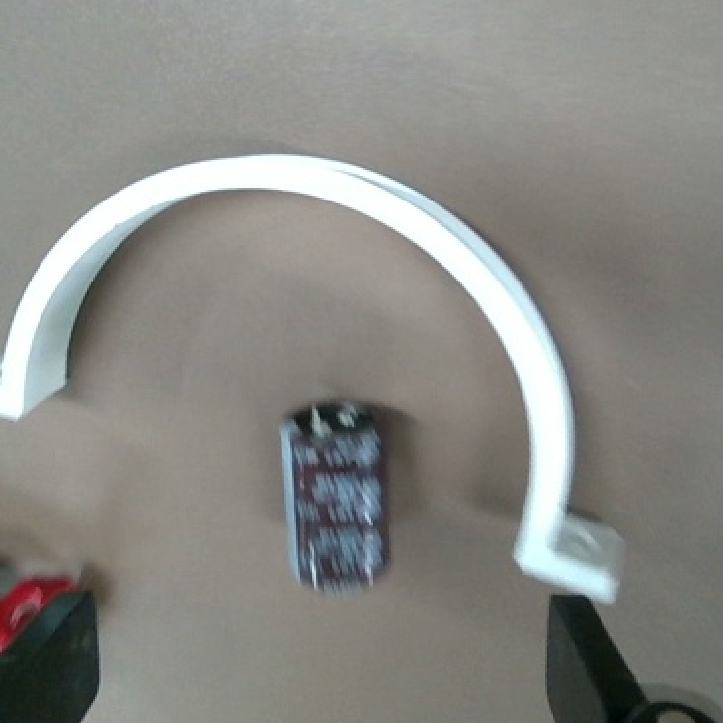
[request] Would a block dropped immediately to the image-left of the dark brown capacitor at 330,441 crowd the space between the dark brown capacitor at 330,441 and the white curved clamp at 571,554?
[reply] no
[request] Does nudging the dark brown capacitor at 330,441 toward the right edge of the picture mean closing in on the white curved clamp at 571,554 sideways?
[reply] yes
